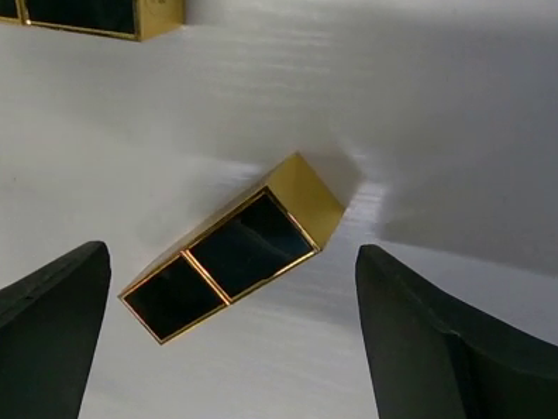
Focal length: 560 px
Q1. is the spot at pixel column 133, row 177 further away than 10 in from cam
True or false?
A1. false

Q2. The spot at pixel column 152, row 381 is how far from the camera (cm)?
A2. 22.8 cm

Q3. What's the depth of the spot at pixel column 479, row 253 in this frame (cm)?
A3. 14.9 cm

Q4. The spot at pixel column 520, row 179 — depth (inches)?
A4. 5.3 in

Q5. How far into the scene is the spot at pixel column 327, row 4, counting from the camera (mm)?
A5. 133 mm

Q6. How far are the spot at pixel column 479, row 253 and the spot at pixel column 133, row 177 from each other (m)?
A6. 0.108 m

